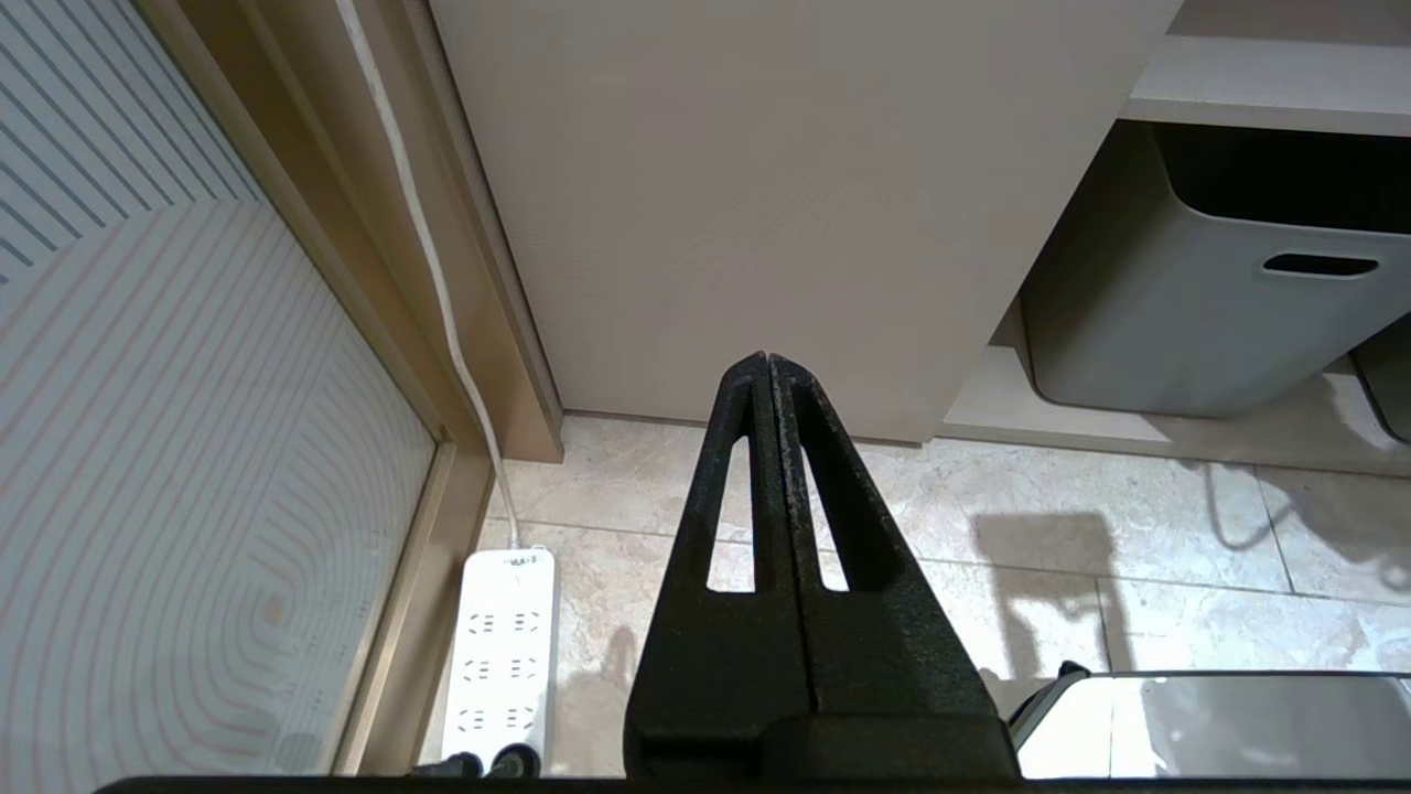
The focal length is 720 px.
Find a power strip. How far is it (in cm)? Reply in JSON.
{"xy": [507, 619], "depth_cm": 68.7}
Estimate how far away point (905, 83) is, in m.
0.422
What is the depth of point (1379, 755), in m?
0.420
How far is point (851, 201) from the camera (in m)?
0.506
